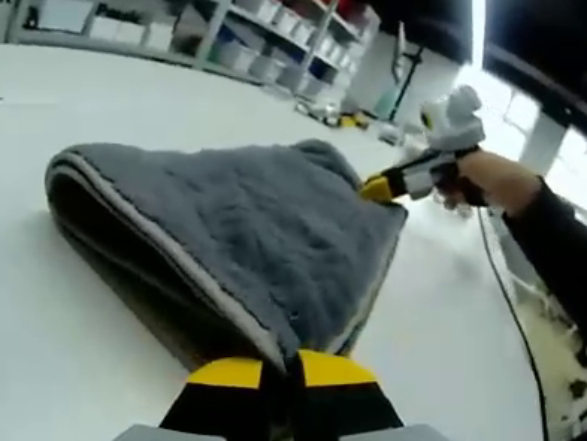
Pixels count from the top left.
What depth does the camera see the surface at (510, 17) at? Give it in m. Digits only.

2.624

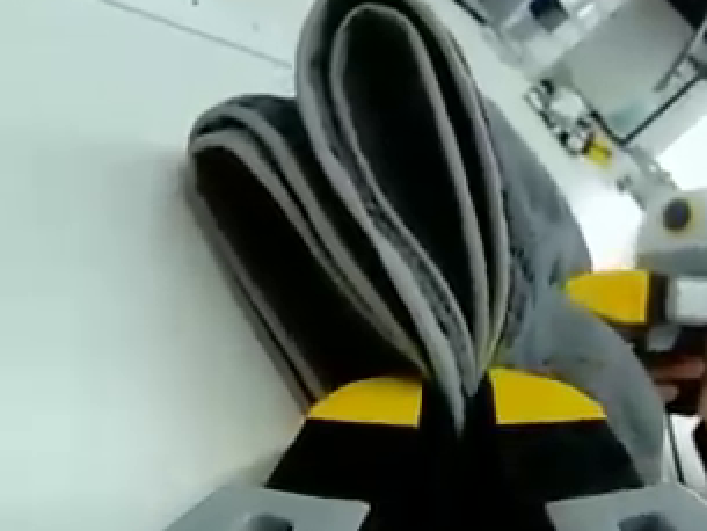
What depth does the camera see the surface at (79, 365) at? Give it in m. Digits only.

0.098

